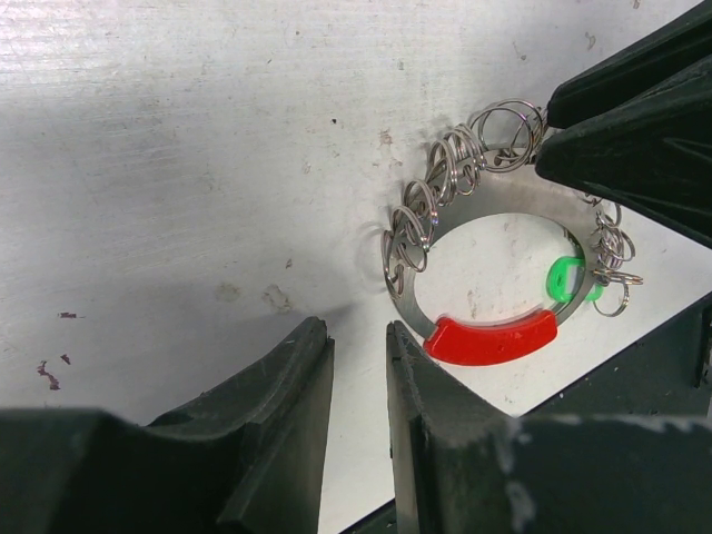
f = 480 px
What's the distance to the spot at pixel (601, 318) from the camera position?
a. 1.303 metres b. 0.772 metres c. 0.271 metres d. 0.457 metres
c. 0.271 metres
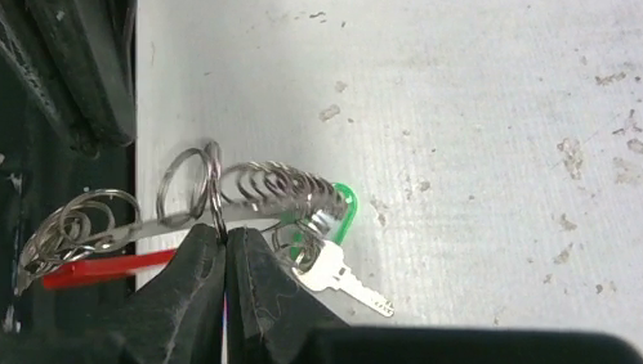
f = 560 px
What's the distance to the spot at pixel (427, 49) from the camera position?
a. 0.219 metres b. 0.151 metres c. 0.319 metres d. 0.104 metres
c. 0.319 metres
